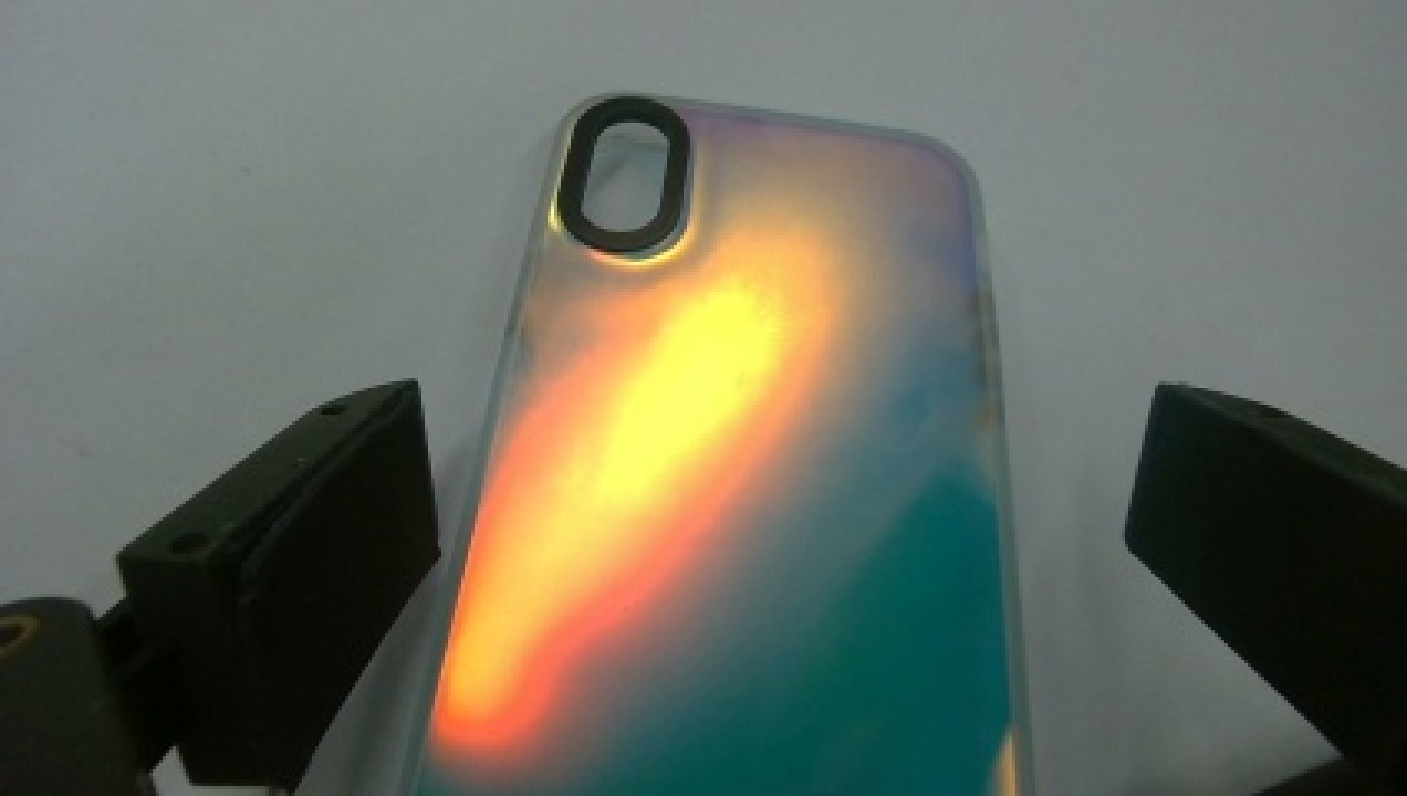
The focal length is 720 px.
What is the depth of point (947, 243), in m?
0.123
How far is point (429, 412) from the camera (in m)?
0.110
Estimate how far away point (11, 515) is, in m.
0.098
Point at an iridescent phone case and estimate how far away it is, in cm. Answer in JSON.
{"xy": [735, 628], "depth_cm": 9.4}
